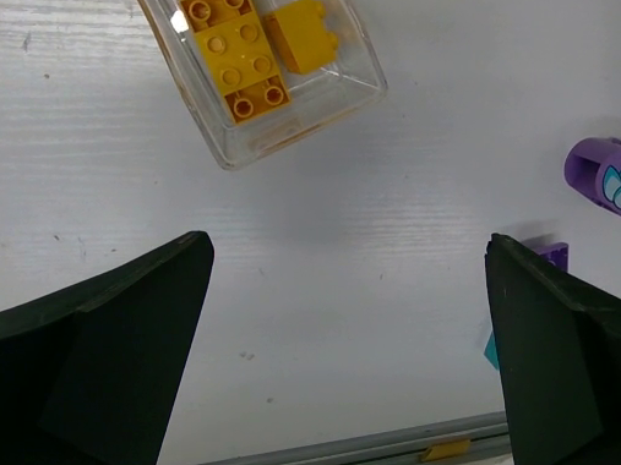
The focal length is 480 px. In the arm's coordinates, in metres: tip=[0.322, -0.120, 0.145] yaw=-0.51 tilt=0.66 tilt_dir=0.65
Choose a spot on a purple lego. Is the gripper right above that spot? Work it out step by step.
Purple lego: at (609, 171)
Going straight down, the gripper lands at: (278, 157)
Gap right in the image: about 0.201 m
Gap up in the image: about -0.015 m
Image right, in the arm's axes = (cos(yaw), sin(yaw)) = (cos(-0.51), sin(-0.51)) = (0.873, -0.488)
Image up, in the arm's axes = (-sin(yaw), cos(yaw)) = (0.488, 0.873)
Move = gap right * image right + gap up * image up = 0.201 * (0.873, -0.488) + (-0.015) * (0.488, 0.873) = (0.168, -0.111) m
Target = tip + move = (0.322, -0.120) + (0.168, -0.111) = (0.490, -0.231) m
Length of the move = sqrt(0.168^2 + (-0.111)^2) = 0.201 m
Lined up (within 0.02 m)? 0.201 >= 0.02, so no
